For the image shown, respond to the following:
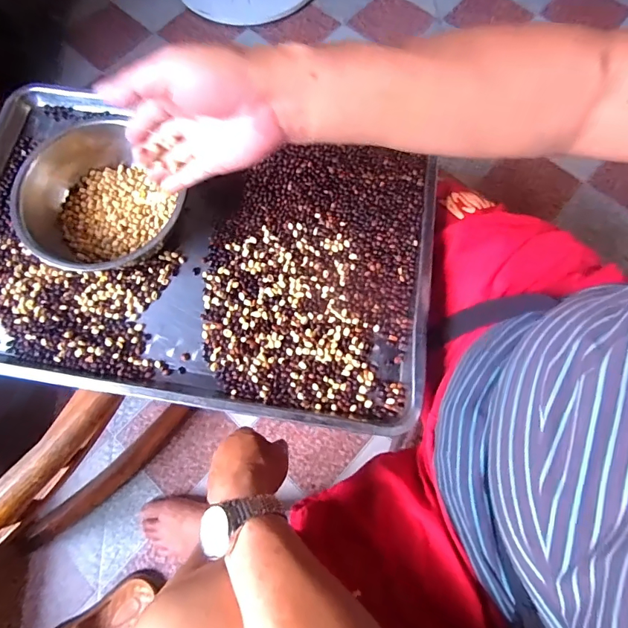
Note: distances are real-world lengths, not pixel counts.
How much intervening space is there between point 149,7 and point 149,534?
4.409 ft

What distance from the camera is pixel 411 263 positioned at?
1.658 ft

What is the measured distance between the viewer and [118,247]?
1.605 ft

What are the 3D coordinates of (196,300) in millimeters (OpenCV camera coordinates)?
(-145, -17, 497)

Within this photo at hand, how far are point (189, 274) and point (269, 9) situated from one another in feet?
3.304

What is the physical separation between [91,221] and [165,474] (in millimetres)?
543

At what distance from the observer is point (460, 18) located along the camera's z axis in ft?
3.855

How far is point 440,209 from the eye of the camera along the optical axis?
1.784 feet

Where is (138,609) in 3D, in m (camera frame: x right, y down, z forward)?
(-0.308, 0.512, 0.746)

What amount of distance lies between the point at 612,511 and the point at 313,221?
1.258 feet

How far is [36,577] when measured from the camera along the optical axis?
2.584 feet

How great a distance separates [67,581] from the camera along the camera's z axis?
0.783 m

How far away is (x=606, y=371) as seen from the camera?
0.943ft

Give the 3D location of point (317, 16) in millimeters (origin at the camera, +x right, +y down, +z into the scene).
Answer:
(8, -845, 1120)

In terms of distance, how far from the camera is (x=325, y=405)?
468 millimetres

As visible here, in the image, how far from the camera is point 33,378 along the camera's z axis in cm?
44.3

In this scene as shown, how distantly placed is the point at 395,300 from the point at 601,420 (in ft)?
0.811

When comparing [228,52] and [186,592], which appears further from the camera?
[186,592]

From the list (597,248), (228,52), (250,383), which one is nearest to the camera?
(228,52)

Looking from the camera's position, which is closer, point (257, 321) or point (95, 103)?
point (257, 321)

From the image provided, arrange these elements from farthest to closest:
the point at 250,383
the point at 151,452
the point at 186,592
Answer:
the point at 151,452
the point at 250,383
the point at 186,592

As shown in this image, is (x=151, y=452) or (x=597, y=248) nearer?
(x=151, y=452)

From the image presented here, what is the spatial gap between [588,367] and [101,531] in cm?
85.1
